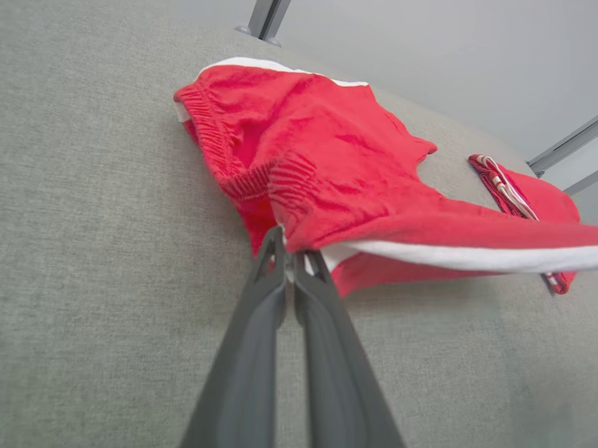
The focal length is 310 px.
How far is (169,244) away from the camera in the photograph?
181 millimetres

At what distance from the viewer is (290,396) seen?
17.5 cm

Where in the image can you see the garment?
(336, 180)

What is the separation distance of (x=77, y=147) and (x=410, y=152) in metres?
0.30

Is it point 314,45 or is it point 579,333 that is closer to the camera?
point 579,333

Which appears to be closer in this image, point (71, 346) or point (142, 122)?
point (71, 346)

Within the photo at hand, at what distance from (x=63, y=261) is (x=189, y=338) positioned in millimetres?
76

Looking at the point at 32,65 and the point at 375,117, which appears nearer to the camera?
the point at 32,65

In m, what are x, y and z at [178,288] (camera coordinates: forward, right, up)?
(0.173, -0.069, -0.037)

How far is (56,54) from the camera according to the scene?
8.52 inches

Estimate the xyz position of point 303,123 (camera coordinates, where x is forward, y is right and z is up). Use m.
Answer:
(0.257, 0.003, 0.085)

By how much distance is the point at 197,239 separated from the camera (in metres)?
0.19

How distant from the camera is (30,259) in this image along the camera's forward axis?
14.9 cm

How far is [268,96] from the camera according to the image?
0.806 feet

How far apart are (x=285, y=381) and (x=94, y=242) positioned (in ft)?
0.43

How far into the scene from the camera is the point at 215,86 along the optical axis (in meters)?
0.21

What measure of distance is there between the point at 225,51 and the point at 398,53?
0.55 m

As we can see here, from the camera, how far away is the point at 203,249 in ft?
0.62
